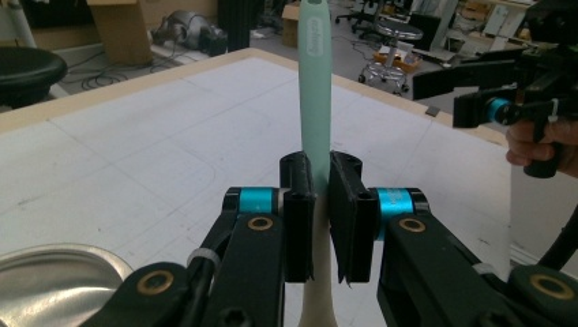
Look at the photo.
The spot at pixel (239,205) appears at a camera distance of 3.1 in.
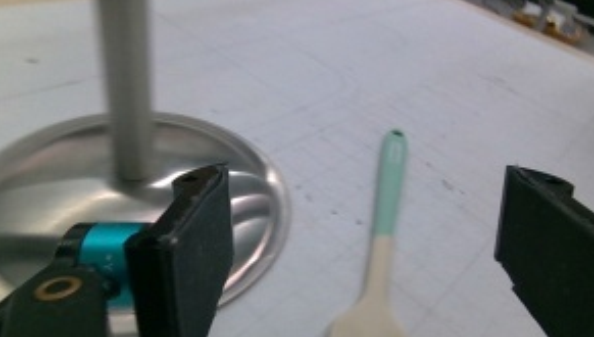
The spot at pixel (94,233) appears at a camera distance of 3.2 in.
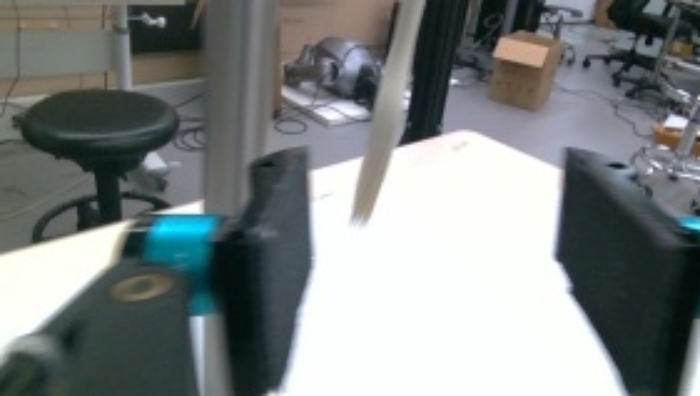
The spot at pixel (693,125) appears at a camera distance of 85.0 in.
